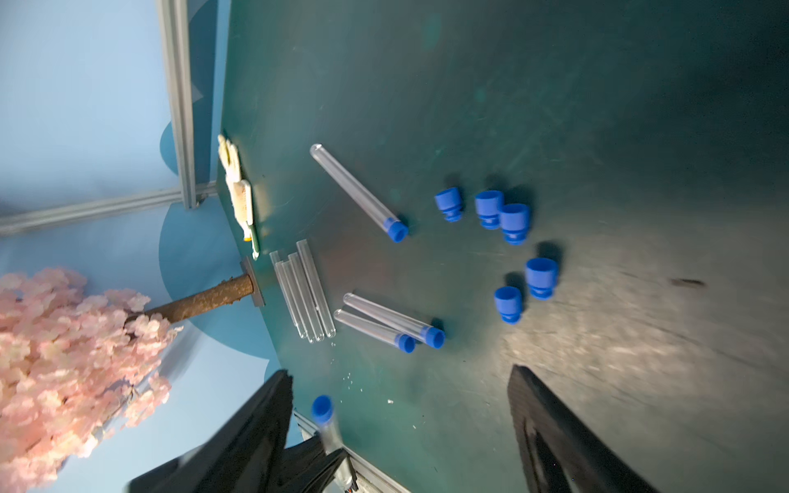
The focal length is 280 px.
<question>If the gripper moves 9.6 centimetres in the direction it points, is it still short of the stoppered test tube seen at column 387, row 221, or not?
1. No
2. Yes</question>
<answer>2</answer>
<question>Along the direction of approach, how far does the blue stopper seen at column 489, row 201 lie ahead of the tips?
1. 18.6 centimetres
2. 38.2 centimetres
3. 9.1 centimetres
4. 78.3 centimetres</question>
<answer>3</answer>
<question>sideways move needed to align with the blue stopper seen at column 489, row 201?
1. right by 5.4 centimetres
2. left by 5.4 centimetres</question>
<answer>1</answer>
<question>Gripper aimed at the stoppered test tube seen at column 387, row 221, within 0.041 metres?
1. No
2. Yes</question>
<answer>2</answer>
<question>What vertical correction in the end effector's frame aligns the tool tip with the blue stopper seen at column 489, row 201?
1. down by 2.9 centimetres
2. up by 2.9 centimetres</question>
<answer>2</answer>
